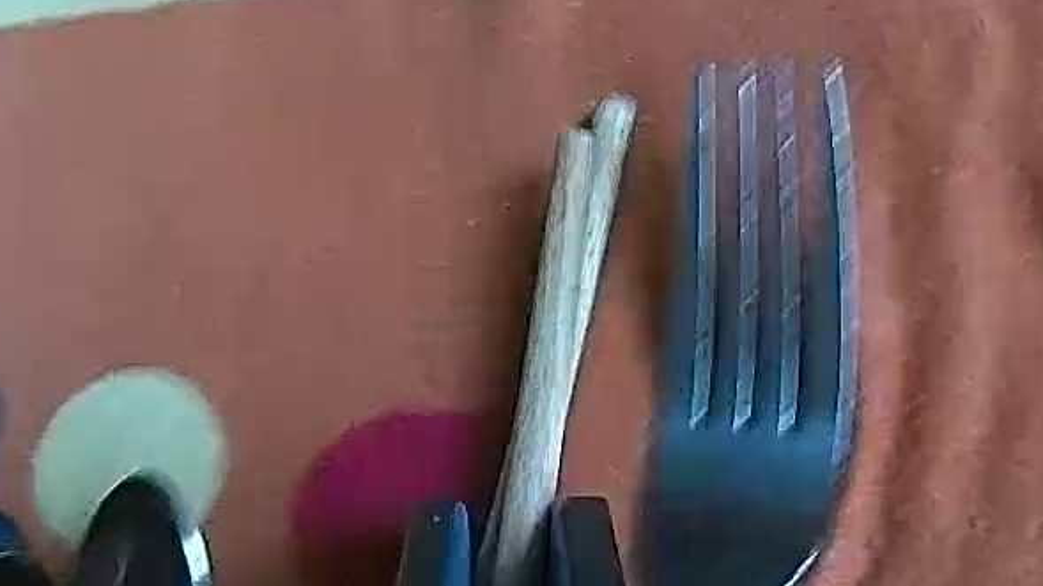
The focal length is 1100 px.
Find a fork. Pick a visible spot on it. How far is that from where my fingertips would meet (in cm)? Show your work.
Where the fingertips would meet: at (501, 559), depth ≈ 12.9 cm
Fork: at (751, 434), depth ≈ 12.4 cm
Forward = object depth - fingertip depth = 12.4 - 12.9 = -0.5 cm
Right of the fingertips ≈ 2.9 cm
Down from the fingertips ≈ -1.6 cm
Distance = √(forward² + right² + down²) = √((-0.5)² + 2.9² + (-1.6)²) = 3.3 cm
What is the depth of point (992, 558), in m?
0.108
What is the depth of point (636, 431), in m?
0.132
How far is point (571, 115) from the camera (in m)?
0.154
